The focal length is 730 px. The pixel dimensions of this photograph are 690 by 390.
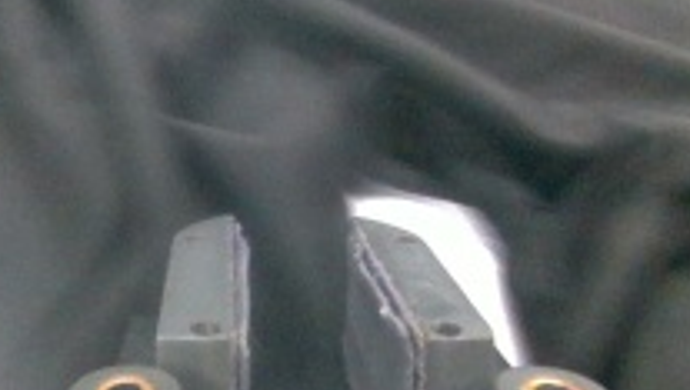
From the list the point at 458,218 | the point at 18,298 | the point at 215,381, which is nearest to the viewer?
the point at 215,381

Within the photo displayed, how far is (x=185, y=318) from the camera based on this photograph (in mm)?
76

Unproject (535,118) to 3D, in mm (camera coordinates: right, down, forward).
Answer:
(42, -17, 174)

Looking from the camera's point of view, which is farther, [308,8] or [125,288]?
[308,8]

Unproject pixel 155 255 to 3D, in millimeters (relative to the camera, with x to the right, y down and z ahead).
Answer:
(-38, 12, 142)

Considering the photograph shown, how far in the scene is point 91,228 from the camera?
0.146 meters

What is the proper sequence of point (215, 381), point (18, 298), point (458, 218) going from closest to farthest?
point (215, 381) < point (18, 298) < point (458, 218)

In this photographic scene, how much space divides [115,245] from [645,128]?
0.398 ft

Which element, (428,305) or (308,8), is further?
(308,8)

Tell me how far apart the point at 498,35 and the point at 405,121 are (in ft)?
0.124

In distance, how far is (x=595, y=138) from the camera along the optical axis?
0.563 feet

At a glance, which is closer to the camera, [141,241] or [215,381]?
[215,381]

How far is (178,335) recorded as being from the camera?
0.238 ft

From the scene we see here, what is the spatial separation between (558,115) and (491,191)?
1.04 inches

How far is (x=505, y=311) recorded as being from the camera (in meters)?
0.145

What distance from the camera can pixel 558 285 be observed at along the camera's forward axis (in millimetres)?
150

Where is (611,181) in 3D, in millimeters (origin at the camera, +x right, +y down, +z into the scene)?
(56, -3, 165)

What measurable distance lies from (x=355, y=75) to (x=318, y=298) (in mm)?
64

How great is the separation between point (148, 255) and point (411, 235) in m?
0.063

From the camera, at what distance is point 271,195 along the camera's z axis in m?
0.154

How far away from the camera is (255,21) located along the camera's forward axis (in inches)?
7.32

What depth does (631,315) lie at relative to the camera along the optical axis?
145mm
